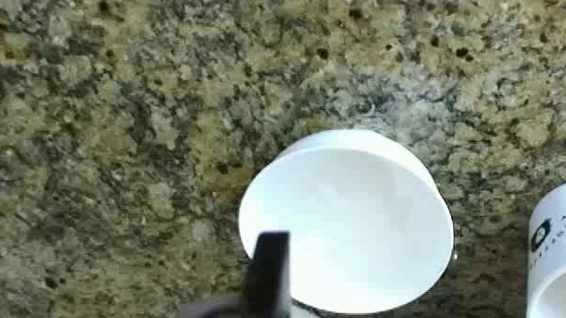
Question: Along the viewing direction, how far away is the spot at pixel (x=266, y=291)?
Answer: 128 mm

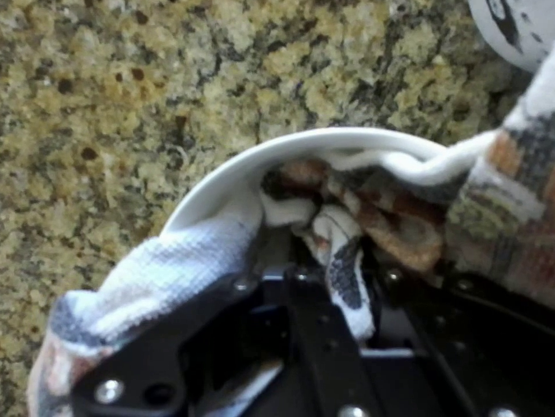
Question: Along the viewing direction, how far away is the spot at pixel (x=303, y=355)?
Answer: 88 mm

